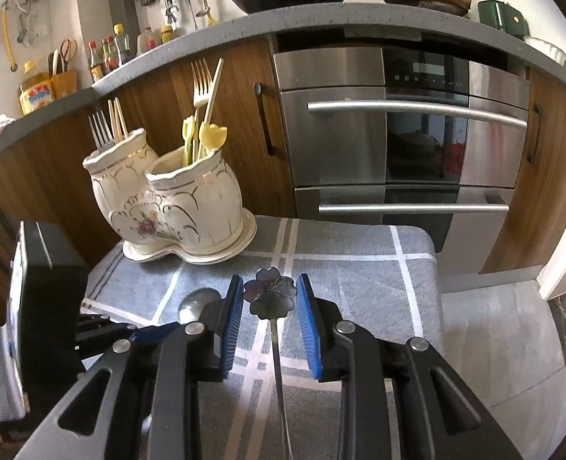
Q1. I need to know which is nearer the camera, point (x=244, y=113) or point (x=428, y=300). Return JSON.
A1. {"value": "point (x=428, y=300)"}

Q2. camera-to-point (x=375, y=236) minus camera-to-point (x=316, y=320)? (in mm) Return JSON.
A2. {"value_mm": 174}

Q3. Distance of point (x=336, y=113) from the lens? (in mm) Return JSON.
A3. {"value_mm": 410}

Q4. Is point (x=390, y=292) set back farther from the camera than point (x=156, y=72)? Return JSON.
A4. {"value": false}

Q5. So how far is point (x=156, y=72) from point (x=428, y=300)? (in mm) Return JSON.
A5. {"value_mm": 600}

